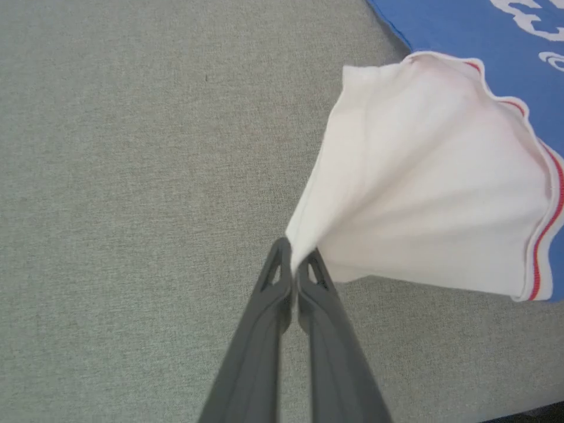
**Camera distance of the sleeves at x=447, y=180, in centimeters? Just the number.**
14.1

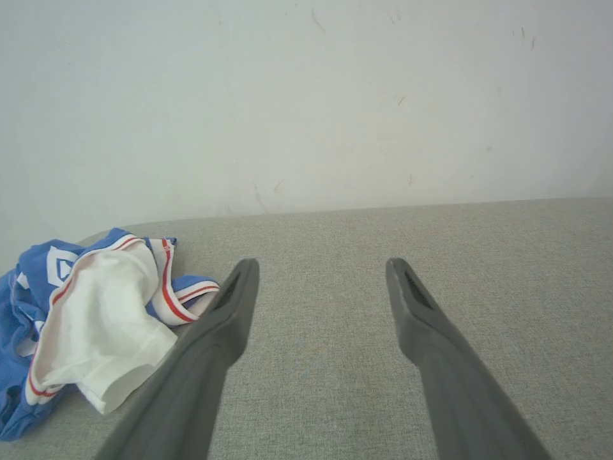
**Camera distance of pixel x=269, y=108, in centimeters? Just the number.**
48.1

